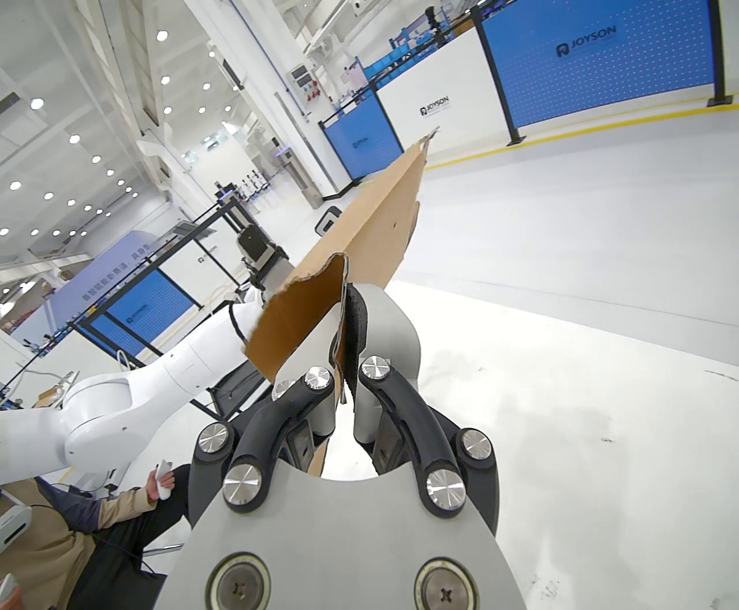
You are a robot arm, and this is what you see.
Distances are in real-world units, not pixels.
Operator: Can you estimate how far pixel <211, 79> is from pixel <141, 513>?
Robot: Estimated: 5.98 m.
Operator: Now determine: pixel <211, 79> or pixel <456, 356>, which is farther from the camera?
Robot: That would be pixel <211, 79>.
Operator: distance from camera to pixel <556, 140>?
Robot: It's 2.09 m away.
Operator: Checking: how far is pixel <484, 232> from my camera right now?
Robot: That's 1.82 m.
